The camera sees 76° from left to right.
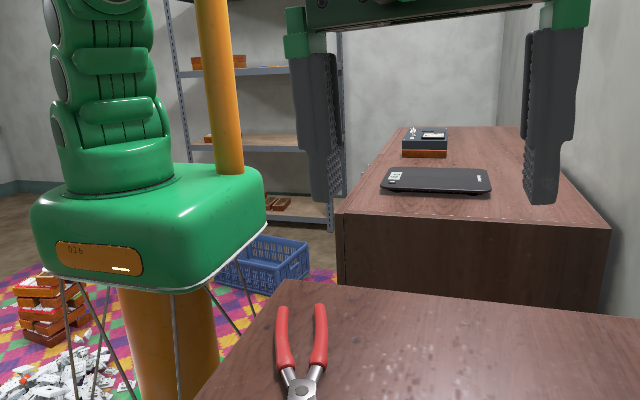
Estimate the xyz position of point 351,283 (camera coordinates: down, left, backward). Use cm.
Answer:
(16.5, -6.2, -81.1)

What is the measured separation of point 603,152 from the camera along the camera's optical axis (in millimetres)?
735

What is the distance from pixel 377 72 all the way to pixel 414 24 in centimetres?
35.1

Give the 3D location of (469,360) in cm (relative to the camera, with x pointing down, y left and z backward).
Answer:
(14.9, -13.9, -38.2)

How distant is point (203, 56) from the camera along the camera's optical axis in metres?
0.669

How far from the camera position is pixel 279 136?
2.858m

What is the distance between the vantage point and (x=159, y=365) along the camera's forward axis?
78.4cm

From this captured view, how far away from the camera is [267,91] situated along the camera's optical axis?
2.898 metres

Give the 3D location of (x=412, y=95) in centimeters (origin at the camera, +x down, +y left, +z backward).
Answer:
(-66.6, -58.9, -261.9)

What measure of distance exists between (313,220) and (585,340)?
7.456 ft

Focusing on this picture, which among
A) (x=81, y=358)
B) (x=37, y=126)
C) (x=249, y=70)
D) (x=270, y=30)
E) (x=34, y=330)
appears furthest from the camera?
(x=37, y=126)

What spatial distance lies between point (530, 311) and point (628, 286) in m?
0.279

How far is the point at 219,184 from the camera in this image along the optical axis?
0.679 m

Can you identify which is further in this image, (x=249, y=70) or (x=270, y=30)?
(x=270, y=30)

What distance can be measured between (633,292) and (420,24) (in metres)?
2.232

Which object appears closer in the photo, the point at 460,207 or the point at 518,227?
the point at 518,227

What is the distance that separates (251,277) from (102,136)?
141.3 centimetres

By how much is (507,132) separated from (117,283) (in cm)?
130.9

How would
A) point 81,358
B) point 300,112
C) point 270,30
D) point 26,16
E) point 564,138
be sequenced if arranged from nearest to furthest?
point 564,138 < point 300,112 < point 81,358 < point 270,30 < point 26,16

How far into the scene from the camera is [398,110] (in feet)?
8.776

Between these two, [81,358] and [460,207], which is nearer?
[460,207]

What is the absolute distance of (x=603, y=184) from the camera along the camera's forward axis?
0.728 meters

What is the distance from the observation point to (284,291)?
514mm
